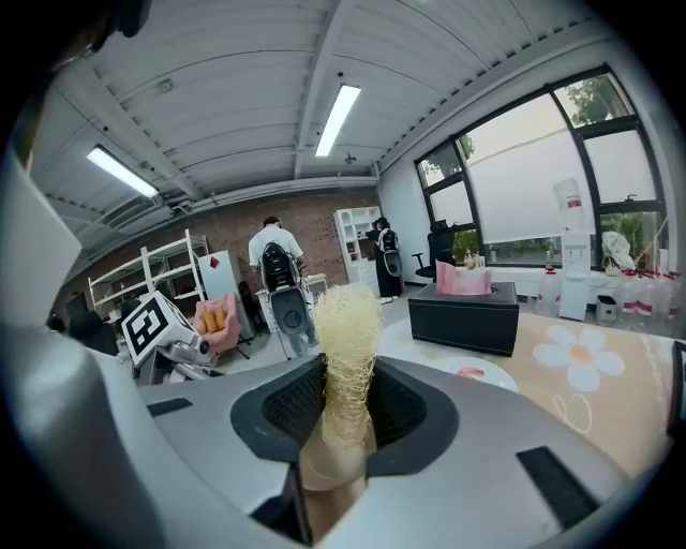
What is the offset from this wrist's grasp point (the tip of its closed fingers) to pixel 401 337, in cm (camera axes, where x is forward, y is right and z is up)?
(25.0, 13.7, -9.3)

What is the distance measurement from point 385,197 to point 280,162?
94.86 inches

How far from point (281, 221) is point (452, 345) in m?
3.366

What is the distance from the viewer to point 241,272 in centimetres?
278.4

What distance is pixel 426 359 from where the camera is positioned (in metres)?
0.262

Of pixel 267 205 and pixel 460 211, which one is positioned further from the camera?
pixel 267 205

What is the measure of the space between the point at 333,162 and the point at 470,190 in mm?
2544

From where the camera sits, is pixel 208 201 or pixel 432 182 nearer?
pixel 208 201

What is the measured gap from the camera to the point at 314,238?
324.8 cm

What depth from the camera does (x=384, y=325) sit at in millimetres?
2091

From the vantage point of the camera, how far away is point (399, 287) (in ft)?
9.930

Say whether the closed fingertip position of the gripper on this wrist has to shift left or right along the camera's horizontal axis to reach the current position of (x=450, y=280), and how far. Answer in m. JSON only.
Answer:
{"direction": "right", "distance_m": 0.223}

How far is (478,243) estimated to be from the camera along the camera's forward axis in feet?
7.028

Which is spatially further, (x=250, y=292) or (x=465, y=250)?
(x=250, y=292)

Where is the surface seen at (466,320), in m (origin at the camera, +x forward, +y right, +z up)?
(0.236, 0.208, -0.077)

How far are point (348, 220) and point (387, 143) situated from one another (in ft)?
5.616

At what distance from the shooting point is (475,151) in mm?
1687

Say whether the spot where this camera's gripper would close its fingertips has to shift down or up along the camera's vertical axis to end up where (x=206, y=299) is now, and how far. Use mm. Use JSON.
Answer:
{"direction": "down", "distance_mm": 338}

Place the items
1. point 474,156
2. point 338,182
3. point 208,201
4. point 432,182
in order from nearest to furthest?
point 474,156 < point 208,201 < point 432,182 < point 338,182

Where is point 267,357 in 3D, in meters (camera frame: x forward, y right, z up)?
(1.838, -1.018, -1.063)

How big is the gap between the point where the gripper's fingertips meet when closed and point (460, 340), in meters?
0.272

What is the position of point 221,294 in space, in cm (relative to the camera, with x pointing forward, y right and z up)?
(216.6, -196.5, -29.7)

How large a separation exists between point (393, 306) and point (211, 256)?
10.009 feet

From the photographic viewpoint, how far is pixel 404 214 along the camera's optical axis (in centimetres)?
321.9

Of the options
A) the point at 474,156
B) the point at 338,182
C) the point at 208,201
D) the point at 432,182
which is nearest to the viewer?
the point at 474,156

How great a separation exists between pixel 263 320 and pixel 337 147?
3.452 metres

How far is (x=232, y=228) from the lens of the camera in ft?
8.830
